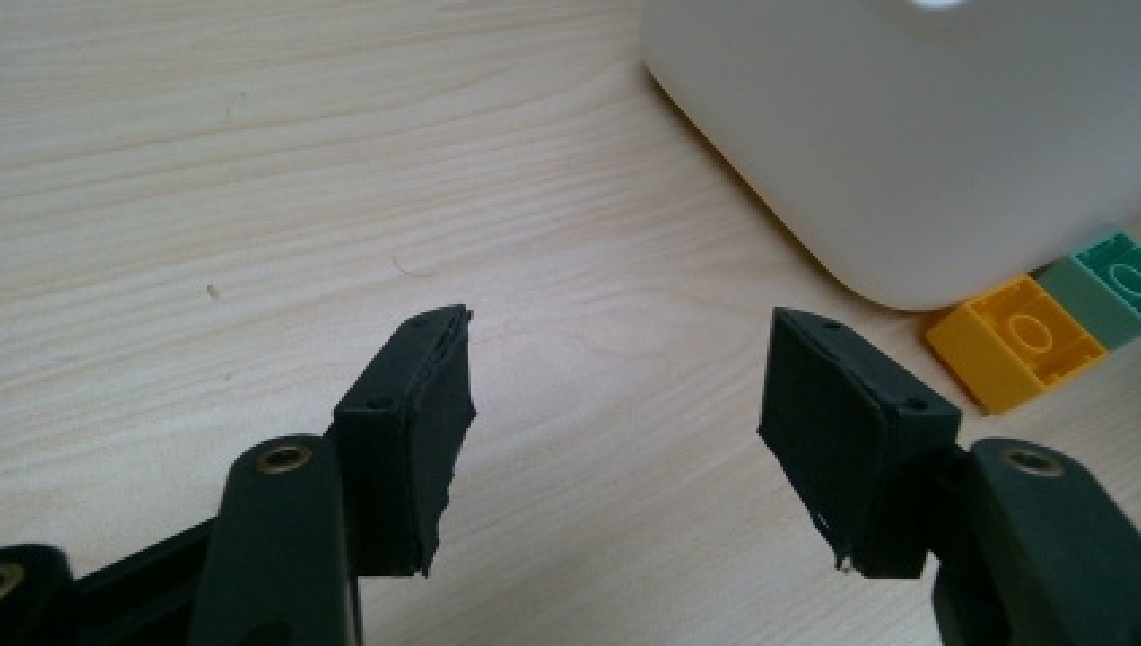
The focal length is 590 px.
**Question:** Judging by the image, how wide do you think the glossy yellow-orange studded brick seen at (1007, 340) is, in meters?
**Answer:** 0.038 m.

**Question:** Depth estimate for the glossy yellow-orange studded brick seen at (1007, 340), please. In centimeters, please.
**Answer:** 17.1 cm.

